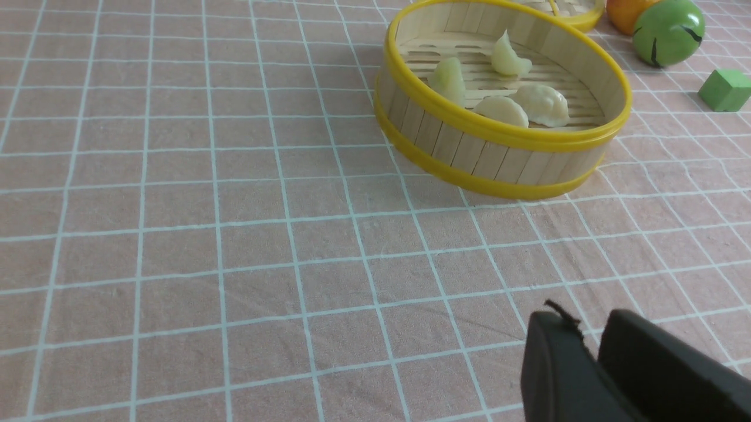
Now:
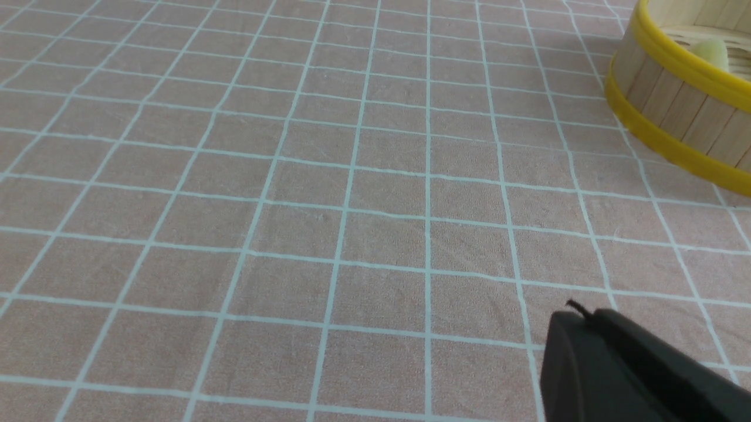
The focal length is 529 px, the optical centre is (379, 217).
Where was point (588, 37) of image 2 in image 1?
[360, 47]
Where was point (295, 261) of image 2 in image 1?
[95, 345]
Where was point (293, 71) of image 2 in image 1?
[65, 127]
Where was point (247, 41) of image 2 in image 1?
[8, 96]
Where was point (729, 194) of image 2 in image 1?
[471, 195]
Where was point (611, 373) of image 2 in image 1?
on the gripper
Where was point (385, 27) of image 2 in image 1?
[160, 59]
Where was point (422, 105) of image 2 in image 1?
[207, 147]
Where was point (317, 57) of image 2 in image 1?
[90, 105]
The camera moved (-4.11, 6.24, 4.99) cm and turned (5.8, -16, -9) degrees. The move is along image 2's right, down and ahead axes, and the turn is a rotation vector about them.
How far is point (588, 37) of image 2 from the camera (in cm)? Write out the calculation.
In image 1: (360, 47)
Lens distortion: small
With the camera's turn undone = (360, 47) rotated by (-5.8, 16, 9) degrees = (532, 110)
Shift in y = 110 − 37 = 73 px
Pixels from centre = 110 − 217 = -107 px
Depth = (focal length × move down − pixels from centre × move ahead) / shift = (529 × 6.24 − (-107) × 4.99) / 73 = (3300.96 − (-533.93)) / 73 = 3834.89 / 73 = 52.5 cm
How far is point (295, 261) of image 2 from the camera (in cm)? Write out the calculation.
In image 1: (95, 345)
Lens distortion: small
With the camera's turn undone = (95, 345) rotated by (-5.8, 16, 9) degrees = (241, 355)
Shift in y = 355 − 261 = 94 px
Pixels from centre = 355 − 217 = 138 px
Depth = (focal length × move down − pixels from centre × move ahead) / shift = (529 × 6.24 − 138 × 4.99) / 94 = (3300.96 − 688.62) / 94 = 2612.34 / 94 = 27.8 cm
